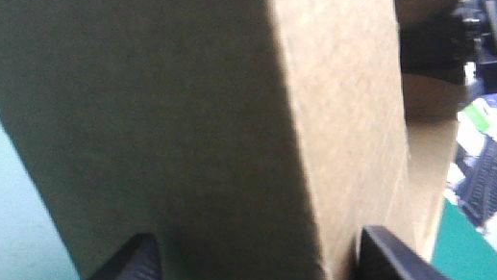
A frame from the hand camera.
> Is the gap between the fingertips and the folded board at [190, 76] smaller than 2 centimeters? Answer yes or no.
No
